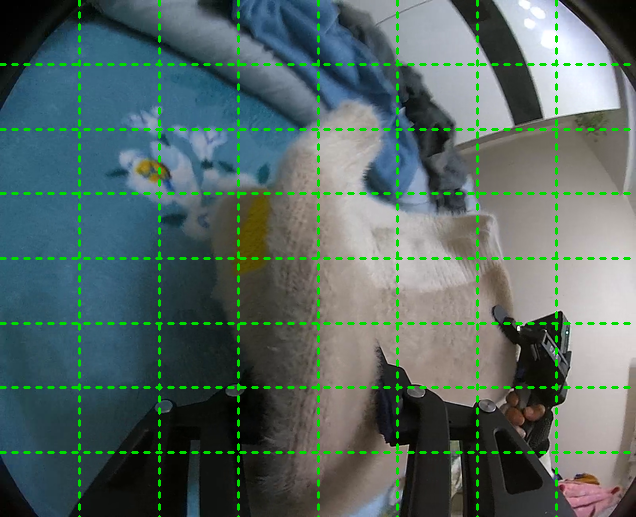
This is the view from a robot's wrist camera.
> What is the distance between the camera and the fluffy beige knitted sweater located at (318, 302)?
2.9 in from the camera.
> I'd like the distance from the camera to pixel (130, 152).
Looks like 4.3 in.
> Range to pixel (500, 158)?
94.4 in or so.
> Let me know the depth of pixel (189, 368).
It's 4.9 in away.
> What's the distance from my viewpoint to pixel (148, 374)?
I'd estimate 4.1 in.
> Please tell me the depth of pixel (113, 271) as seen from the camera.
Its depth is about 3.9 in.
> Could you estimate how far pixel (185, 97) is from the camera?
5.5 in.
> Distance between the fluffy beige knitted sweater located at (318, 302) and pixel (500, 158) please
148.0 in
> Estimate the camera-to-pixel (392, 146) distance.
Estimated at 12.1 in.
